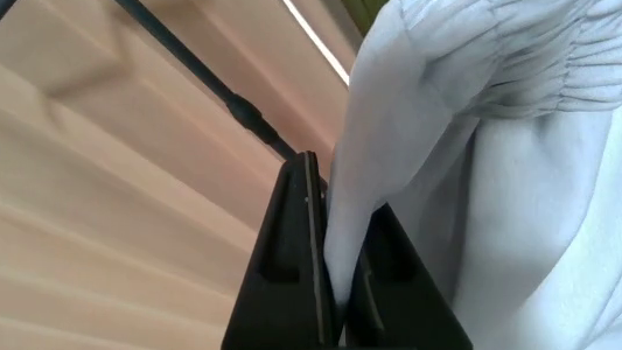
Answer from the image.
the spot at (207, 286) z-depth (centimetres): 107.6
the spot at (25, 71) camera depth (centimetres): 55.6
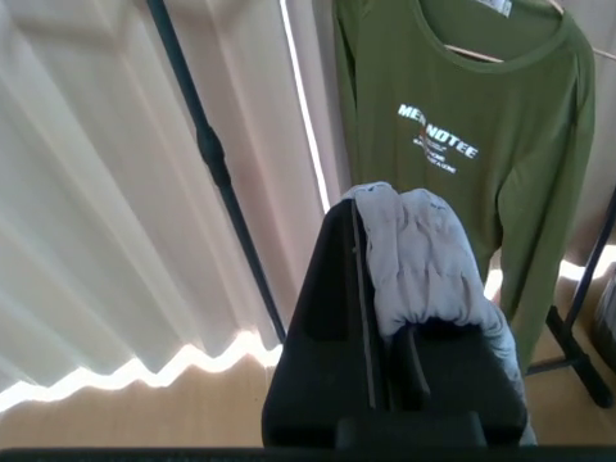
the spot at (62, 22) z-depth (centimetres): 65.1
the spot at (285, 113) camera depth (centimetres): 78.2
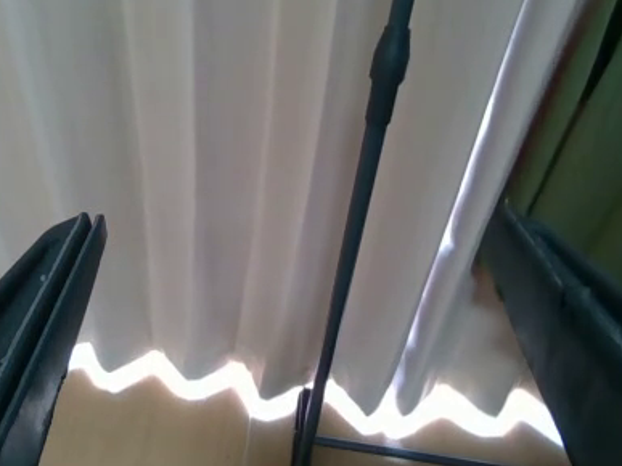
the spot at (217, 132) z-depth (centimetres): 77.5
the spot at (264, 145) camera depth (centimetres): 83.2
